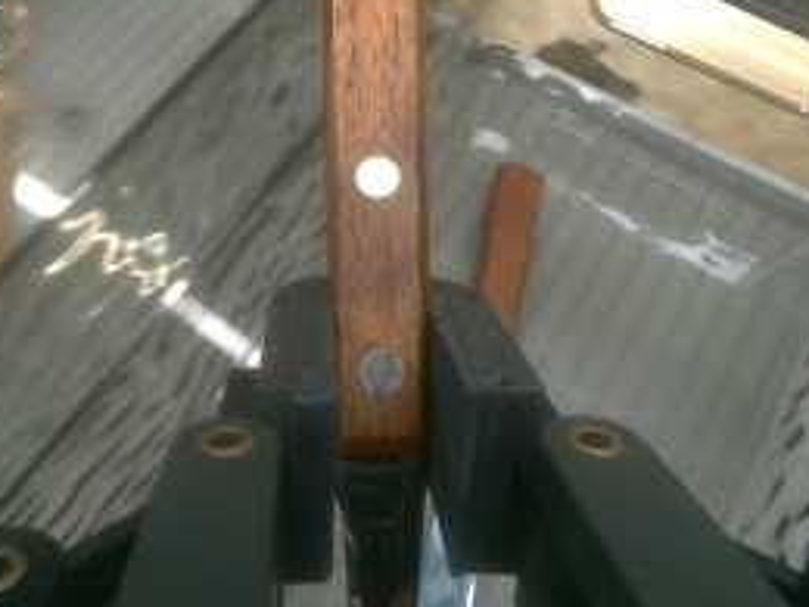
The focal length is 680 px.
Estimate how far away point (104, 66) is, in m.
0.27
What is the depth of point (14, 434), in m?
0.20
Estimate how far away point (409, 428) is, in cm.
8.7
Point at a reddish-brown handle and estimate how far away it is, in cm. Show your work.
Location: (374, 60)
Endpoints: (327, 185), (421, 183)
Size in the image = √((421 − 327)² + (185 − 183)²) = 94 px
Actual size ≈ 1.2 cm
Depth = focal length × actual size ÷ size in the image = 680 × 1.2 ÷ 94 = 8.7 cm
